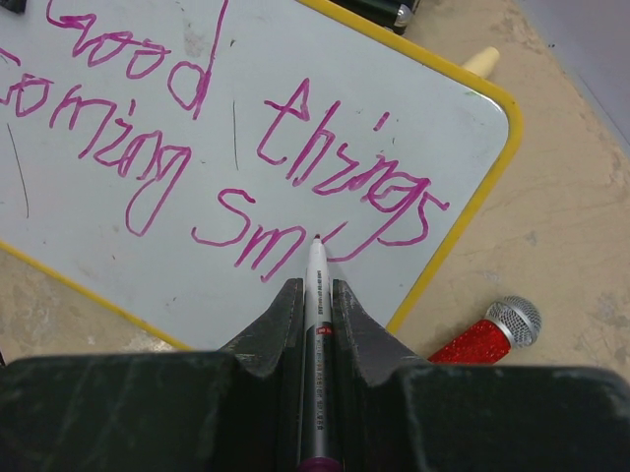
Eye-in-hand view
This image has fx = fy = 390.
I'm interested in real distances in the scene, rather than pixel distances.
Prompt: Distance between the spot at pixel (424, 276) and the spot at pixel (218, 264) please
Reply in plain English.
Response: Estimated: 11.0 centimetres.

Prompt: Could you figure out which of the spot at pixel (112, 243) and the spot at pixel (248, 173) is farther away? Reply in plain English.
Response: Probably the spot at pixel (112, 243).

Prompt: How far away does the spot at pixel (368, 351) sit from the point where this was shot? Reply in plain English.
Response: Somewhere near 8.0 centimetres.

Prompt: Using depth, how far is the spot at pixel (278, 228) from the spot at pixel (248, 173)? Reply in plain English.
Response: The distance is about 3.1 centimetres.

